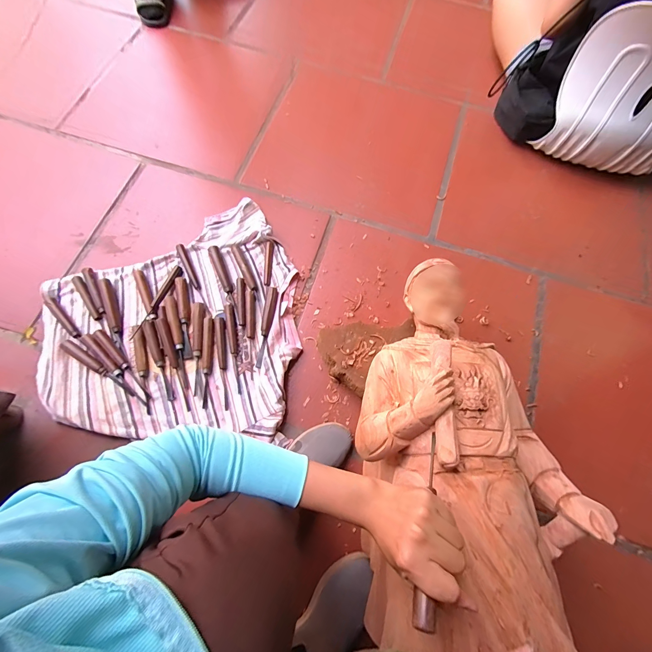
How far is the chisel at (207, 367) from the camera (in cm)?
63.0
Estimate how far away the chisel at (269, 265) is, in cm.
70.8
